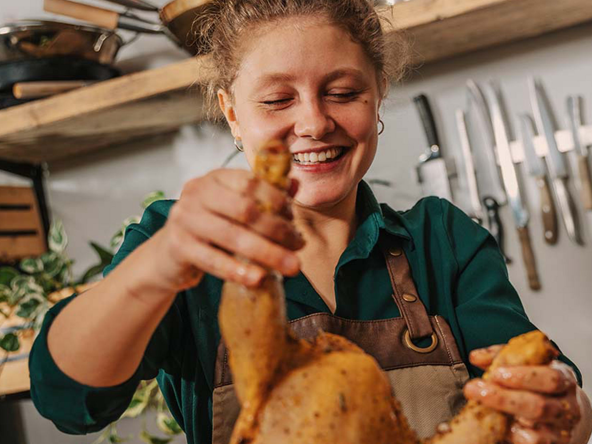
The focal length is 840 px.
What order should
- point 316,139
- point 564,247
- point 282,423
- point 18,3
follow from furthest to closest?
1. point 18,3
2. point 564,247
3. point 316,139
4. point 282,423

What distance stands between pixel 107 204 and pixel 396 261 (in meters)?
1.36

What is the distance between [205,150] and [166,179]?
14 centimetres

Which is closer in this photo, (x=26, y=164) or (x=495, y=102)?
(x=495, y=102)

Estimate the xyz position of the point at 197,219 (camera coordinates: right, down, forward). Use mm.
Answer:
(-66, -1, 568)

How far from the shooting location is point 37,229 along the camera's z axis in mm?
2286

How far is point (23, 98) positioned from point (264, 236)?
1504 millimetres

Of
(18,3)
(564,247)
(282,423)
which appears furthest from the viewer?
(18,3)

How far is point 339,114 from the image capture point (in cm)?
95

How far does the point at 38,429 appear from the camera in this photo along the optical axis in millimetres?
2256

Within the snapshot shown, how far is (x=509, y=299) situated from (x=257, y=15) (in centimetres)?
47

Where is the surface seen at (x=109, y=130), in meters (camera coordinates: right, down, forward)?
(-0.45, -0.22, 2.06)

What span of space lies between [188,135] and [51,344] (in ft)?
4.72

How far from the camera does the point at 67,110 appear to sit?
184 cm

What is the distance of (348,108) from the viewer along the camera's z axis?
958mm

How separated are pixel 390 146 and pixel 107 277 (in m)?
1.35

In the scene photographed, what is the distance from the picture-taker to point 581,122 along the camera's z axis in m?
1.82

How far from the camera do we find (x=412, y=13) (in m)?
1.60

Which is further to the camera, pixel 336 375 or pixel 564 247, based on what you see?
pixel 564 247

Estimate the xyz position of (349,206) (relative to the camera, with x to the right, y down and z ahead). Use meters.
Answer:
(0.07, -0.02, 1.10)

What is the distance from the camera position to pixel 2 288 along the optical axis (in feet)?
6.22

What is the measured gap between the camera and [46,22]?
1.84m

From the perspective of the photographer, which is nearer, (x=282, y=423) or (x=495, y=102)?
(x=282, y=423)
